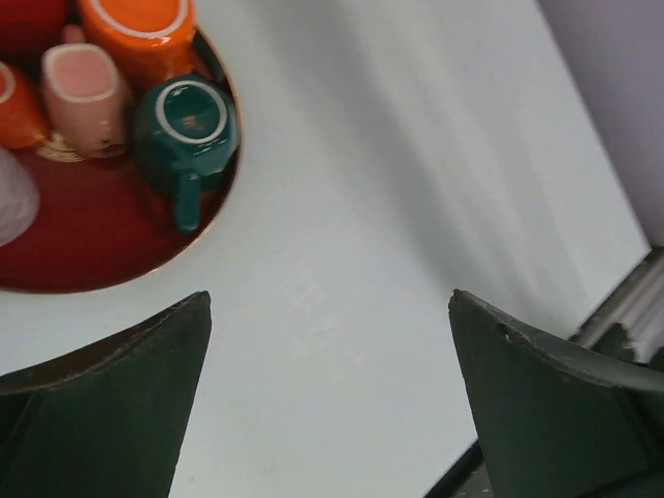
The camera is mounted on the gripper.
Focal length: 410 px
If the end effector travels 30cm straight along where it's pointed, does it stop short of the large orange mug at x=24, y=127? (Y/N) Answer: N
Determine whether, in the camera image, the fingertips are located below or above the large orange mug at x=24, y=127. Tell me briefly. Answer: In the camera image, the fingertips are below the large orange mug at x=24, y=127.
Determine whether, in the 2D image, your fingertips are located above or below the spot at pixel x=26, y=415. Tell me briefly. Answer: In the 2D image, the fingertips are above the spot at pixel x=26, y=415.
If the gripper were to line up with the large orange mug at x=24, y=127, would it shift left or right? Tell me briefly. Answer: Confirmed: left.
